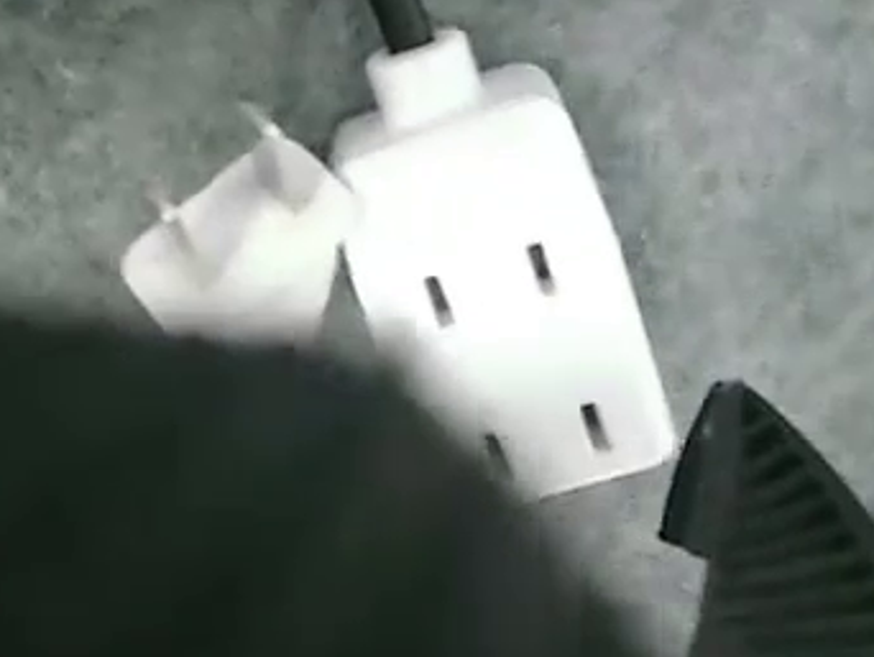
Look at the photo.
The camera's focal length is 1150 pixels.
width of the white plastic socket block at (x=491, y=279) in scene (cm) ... 3
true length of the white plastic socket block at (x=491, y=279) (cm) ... 6
